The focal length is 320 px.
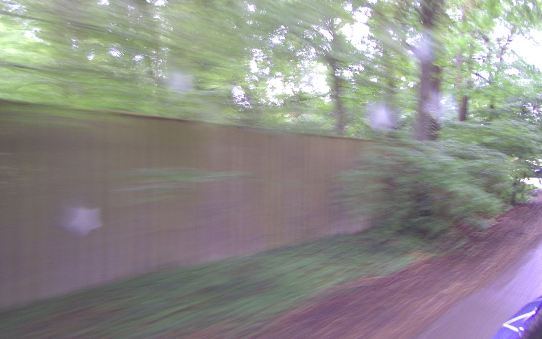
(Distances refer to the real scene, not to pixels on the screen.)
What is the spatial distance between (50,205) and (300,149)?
3921 millimetres

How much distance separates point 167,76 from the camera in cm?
282

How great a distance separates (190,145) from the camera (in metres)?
4.39

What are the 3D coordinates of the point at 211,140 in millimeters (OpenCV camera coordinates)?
(-849, -401, 4565)

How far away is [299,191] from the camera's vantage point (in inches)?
232

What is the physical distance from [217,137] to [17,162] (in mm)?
2367

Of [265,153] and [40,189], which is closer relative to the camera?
[40,189]

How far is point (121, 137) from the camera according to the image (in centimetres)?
371

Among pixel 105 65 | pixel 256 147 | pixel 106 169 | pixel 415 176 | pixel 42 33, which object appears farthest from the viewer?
pixel 415 176

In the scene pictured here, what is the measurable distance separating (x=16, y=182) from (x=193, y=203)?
2003 millimetres

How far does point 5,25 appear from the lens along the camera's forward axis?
65.8 inches

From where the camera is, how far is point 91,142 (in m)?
3.50

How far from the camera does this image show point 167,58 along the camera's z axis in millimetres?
2266

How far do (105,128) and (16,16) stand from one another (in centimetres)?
214

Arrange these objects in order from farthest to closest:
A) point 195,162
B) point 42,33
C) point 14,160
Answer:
point 195,162 → point 14,160 → point 42,33

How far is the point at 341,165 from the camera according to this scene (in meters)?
6.70

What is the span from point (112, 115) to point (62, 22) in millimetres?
2085

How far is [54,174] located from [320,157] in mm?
4383

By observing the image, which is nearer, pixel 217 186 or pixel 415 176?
pixel 217 186

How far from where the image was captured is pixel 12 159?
3.02 meters

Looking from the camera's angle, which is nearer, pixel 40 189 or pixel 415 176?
pixel 40 189

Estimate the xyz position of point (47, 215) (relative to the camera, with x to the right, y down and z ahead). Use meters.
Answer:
(-2.32, 0.46, 3.25)

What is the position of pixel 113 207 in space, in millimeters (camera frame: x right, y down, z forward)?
(-1862, 434, 3751)
